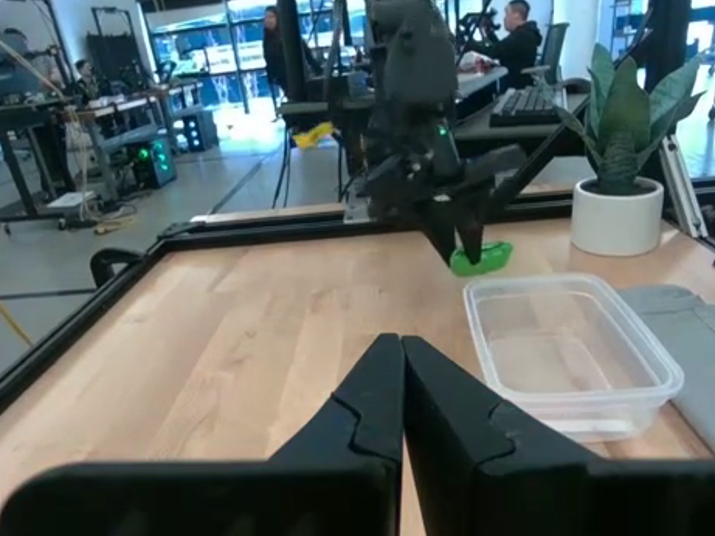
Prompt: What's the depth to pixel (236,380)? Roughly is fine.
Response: 45 centimeters.

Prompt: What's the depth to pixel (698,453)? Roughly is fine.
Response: 31 centimeters.

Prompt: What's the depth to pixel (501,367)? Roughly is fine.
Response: 42 centimeters.

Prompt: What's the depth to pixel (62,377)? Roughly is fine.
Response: 49 centimeters.

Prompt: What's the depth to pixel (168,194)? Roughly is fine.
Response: 438 centimeters.

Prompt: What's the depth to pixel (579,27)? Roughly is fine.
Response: 384 centimeters.

